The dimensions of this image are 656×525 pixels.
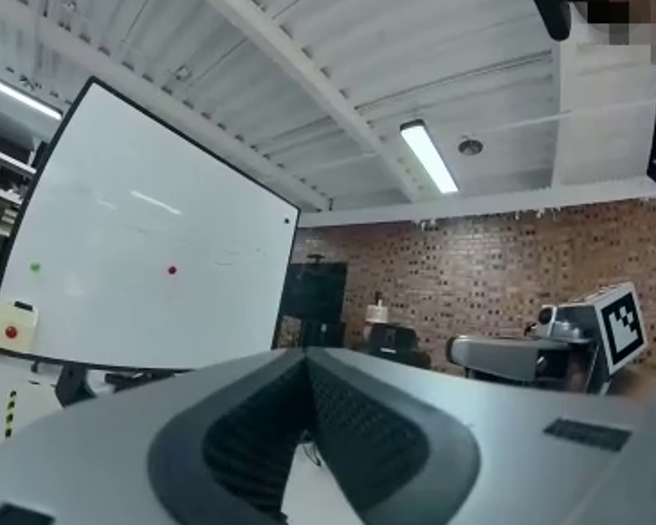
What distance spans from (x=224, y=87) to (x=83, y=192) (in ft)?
8.606

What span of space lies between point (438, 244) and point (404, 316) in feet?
4.044

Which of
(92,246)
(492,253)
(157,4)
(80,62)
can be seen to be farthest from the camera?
(492,253)

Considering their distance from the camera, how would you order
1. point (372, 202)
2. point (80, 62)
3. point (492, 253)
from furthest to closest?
point (372, 202), point (492, 253), point (80, 62)

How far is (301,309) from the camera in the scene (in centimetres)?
403.5

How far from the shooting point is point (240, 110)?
307.8 cm

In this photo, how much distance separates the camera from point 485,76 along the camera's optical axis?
2.043m

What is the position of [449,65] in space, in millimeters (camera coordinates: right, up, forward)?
(1185, 1780, 2013)

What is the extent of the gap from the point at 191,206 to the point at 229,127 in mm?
2933

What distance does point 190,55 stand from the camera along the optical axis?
7.039ft

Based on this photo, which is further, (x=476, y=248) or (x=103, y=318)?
(x=476, y=248)

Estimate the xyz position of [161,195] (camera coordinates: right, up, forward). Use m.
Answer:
(-0.749, 0.277, 1.064)

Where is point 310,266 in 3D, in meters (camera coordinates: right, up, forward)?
(-0.253, -0.057, 4.079)

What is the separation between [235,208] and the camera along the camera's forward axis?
1435mm

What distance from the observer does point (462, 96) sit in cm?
236.6

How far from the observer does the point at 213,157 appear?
1.285 meters

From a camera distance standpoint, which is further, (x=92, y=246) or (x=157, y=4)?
(x=157, y=4)

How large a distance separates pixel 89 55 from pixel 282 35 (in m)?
2.458

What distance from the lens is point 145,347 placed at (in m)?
1.033

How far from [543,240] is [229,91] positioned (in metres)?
4.622

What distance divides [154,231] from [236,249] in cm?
48.3

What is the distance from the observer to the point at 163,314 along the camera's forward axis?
110.5 cm

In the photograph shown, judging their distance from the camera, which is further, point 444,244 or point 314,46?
point 444,244
